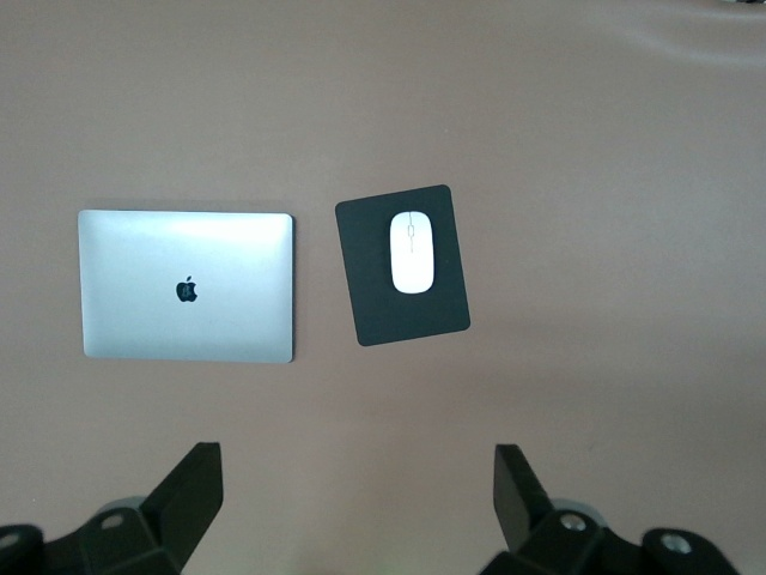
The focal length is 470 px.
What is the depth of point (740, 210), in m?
0.65
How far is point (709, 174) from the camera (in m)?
0.65
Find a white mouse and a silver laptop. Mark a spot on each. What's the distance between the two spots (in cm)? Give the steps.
White mouse: pixel (411, 227), depth ≈ 64.4 cm
Silver laptop: pixel (182, 284), depth ≈ 65.7 cm
Difference in the image plane ≈ 33.3 cm
Depth difference = 65.7 − 64.4 = 1.3 cm
Distance = √(difference in the image plane² + depth difference²) = √(33.3² + 1.3²) = 33.3 cm
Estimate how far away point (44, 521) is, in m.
0.70
